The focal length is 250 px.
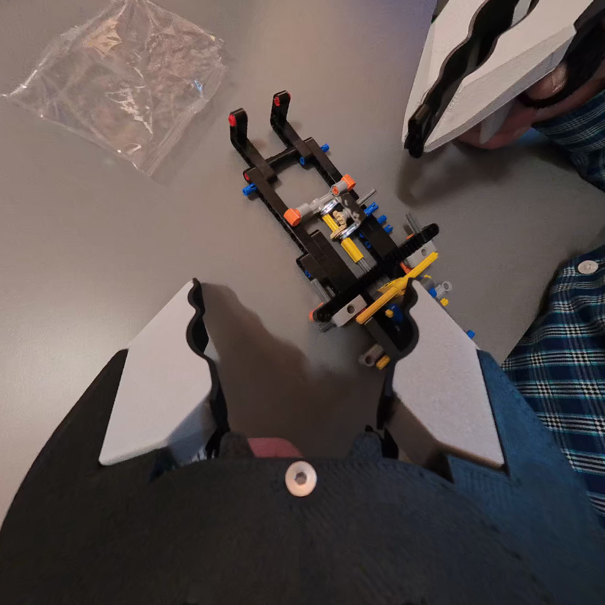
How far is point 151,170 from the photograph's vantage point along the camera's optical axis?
15.4 cm

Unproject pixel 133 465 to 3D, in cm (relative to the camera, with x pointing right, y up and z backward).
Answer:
(-3.7, -3.5, -5.5)

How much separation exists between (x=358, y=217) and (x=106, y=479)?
0.161 metres

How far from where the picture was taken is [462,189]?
209 millimetres

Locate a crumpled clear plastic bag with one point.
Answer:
(121, 82)

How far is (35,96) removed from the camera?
0.145 meters

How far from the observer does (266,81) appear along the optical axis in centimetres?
18.3

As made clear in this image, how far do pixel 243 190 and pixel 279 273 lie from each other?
5.7 centimetres

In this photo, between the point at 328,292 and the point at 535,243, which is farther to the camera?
the point at 535,243

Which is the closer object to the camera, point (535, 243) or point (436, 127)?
point (436, 127)

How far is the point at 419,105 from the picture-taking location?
0.124 metres

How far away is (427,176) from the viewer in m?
0.203

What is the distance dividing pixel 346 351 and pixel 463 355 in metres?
0.086

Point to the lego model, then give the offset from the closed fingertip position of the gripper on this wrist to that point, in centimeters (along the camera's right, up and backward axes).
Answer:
[327, 222], offset (1.6, 3.6, -1.4)

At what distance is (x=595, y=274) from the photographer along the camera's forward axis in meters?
0.183

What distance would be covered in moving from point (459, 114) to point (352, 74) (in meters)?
0.132

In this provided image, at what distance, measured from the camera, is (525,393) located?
16.7 cm

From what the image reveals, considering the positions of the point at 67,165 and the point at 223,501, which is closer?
the point at 223,501

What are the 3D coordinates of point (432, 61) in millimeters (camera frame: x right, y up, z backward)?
(64, 118, -124)
